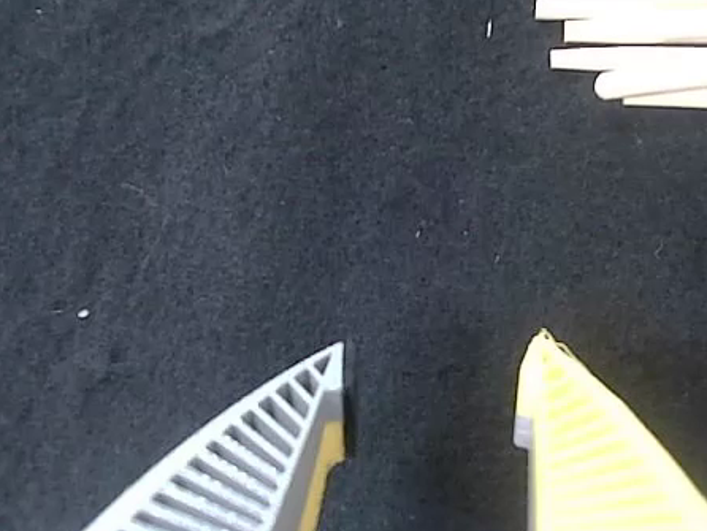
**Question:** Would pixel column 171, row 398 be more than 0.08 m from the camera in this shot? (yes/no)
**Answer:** yes

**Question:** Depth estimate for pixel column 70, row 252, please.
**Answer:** ~0.172 m

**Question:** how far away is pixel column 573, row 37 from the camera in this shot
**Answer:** ~0.157 m

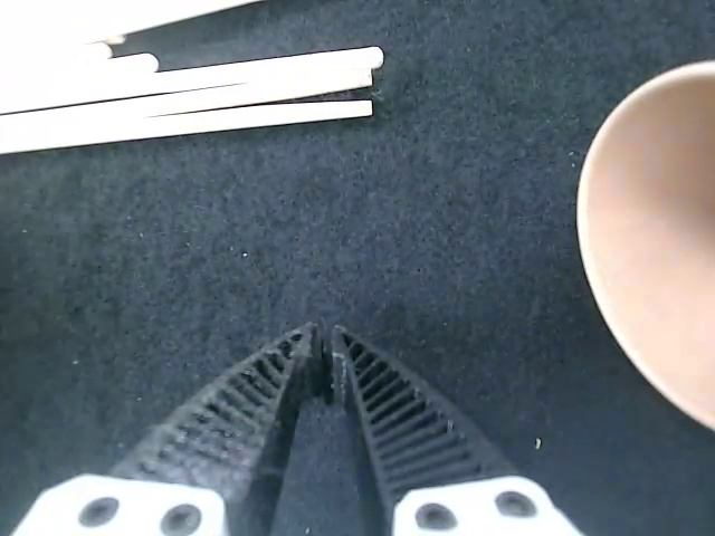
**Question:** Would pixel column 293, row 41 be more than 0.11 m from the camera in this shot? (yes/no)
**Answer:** yes

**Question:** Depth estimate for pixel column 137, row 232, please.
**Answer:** ~0.151 m

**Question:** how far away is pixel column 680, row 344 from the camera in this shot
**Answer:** ~0.131 m

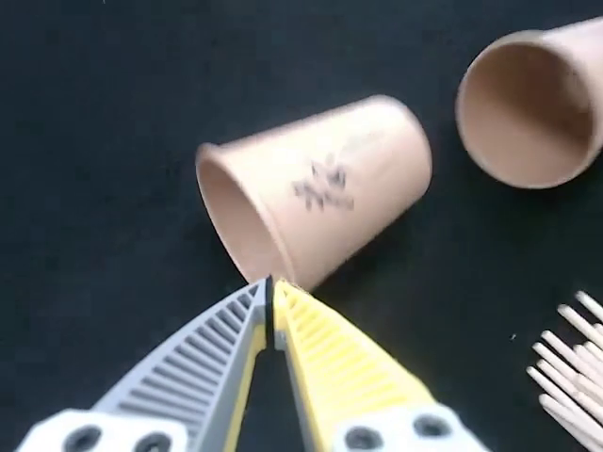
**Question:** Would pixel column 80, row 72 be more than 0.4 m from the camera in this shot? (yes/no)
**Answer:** no

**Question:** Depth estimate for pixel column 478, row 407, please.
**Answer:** ~0.209 m

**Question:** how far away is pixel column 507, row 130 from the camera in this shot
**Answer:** ~0.248 m

